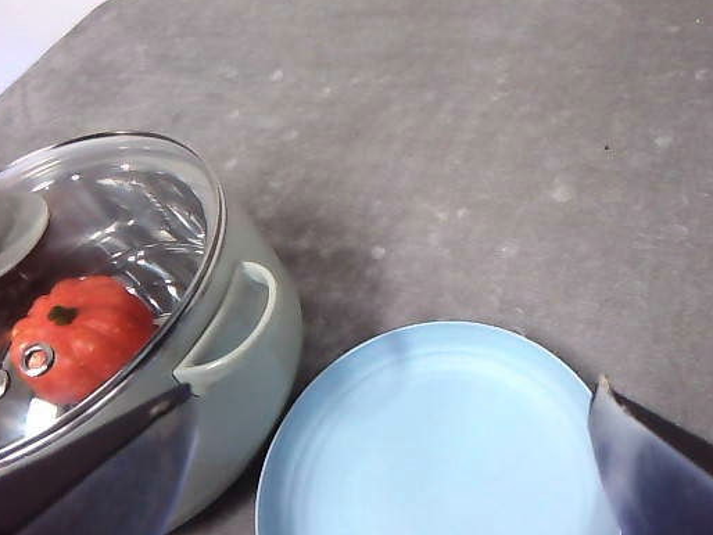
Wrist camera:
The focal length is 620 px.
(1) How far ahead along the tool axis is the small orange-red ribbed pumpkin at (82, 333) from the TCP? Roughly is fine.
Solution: 21 cm
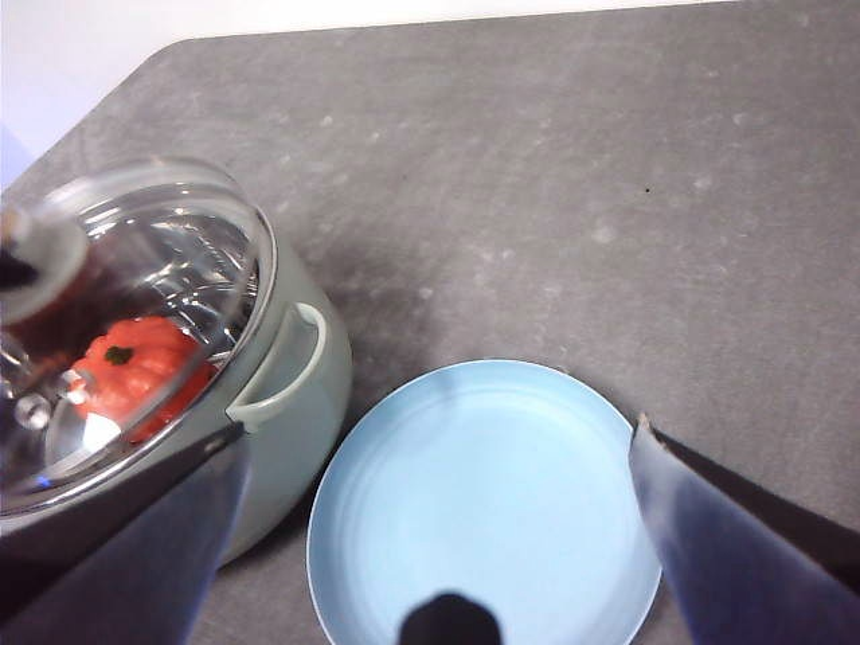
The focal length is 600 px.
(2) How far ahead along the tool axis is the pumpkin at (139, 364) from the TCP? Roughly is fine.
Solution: 21 cm
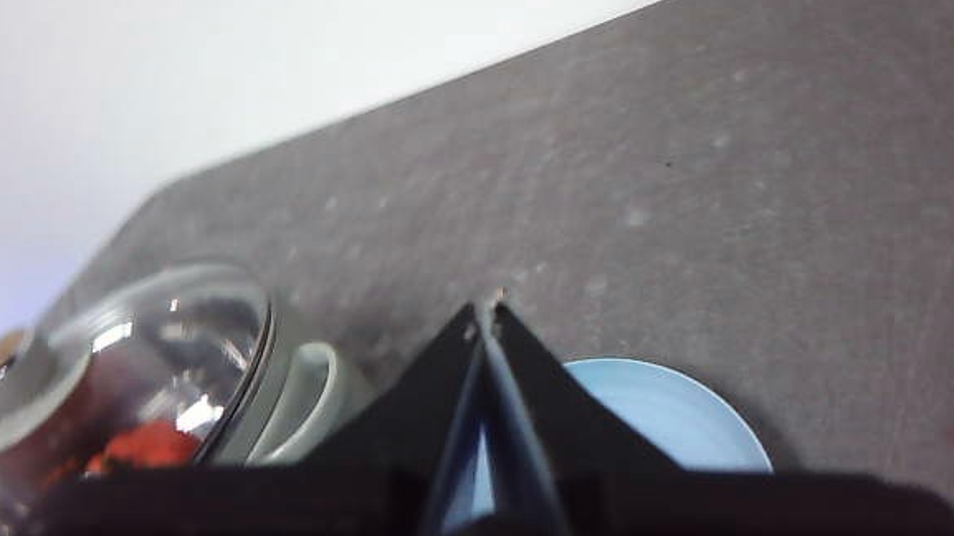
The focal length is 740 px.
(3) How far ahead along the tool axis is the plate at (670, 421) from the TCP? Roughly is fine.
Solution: 19 cm
